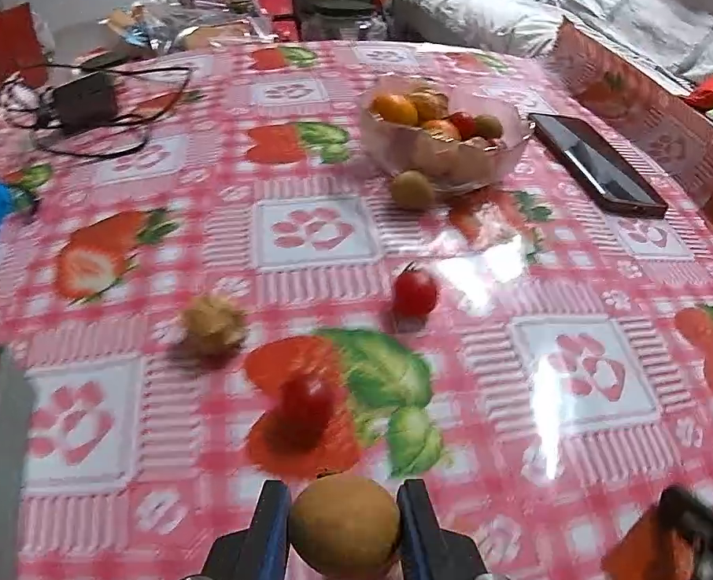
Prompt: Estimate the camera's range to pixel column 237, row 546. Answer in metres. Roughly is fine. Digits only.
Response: 0.08

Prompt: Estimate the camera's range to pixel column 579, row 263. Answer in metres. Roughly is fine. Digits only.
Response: 0.29

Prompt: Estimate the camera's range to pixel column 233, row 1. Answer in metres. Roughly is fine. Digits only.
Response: 0.96

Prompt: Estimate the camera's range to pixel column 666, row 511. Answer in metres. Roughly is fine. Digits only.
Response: 0.16

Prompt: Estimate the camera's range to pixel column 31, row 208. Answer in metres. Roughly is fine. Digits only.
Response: 0.30

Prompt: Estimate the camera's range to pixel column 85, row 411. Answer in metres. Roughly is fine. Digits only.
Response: 0.19

